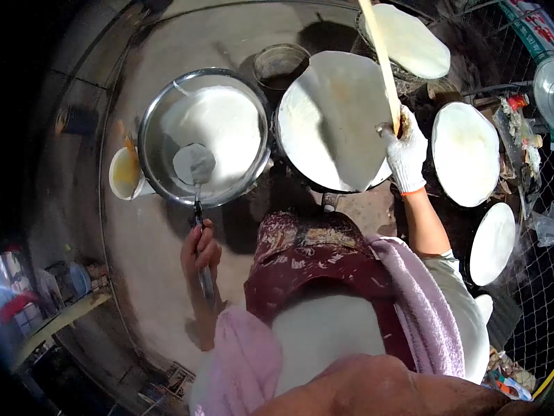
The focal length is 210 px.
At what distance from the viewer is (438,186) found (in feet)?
1.872

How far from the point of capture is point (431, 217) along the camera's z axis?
0.314 meters

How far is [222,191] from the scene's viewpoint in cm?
83.0

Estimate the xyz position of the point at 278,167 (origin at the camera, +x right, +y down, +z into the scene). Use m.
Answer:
(0.009, -0.265, 1.377)

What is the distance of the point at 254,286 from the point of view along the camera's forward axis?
0.333 meters

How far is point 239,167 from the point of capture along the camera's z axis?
78.1 centimetres

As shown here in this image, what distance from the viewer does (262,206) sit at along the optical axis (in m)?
1.343

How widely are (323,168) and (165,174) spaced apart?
62.3 cm

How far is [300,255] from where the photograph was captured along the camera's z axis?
39.2 cm

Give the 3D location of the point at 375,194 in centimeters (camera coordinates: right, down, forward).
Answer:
(65.7, -10.1, 132.5)

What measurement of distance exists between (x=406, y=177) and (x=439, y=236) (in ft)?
0.453

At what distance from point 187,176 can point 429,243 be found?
1.693ft

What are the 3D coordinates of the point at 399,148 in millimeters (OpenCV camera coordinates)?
(197, -101, 299)

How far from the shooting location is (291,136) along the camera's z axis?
56.6cm

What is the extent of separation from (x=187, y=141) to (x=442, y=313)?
878 millimetres

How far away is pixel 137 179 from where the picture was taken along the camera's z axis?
821mm
